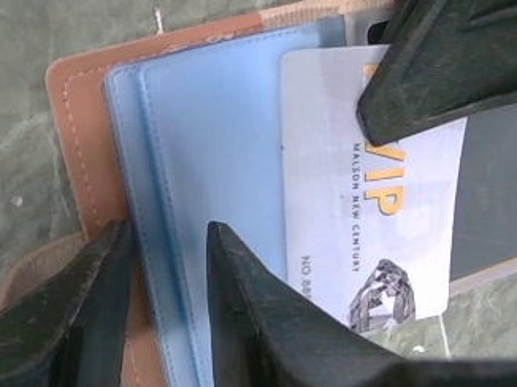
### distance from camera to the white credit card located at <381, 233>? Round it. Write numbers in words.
Eighteen centimetres.

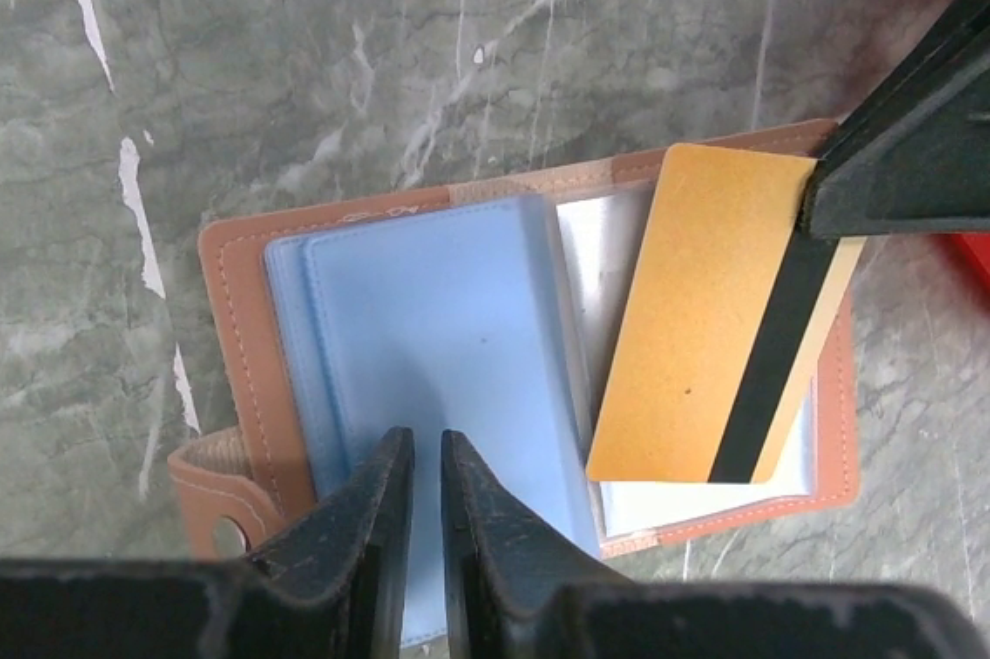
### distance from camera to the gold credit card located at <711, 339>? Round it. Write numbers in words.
Sixteen centimetres.

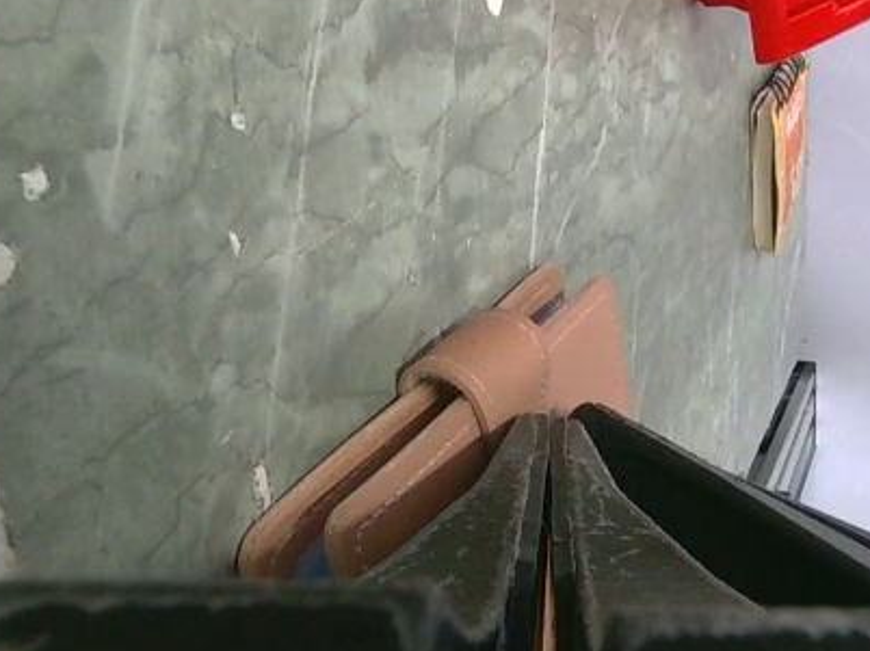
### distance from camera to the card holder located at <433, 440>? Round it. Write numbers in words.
Thirteen centimetres.

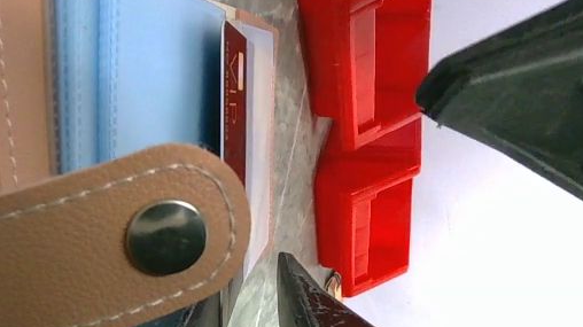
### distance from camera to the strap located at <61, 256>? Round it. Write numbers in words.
Six centimetres.

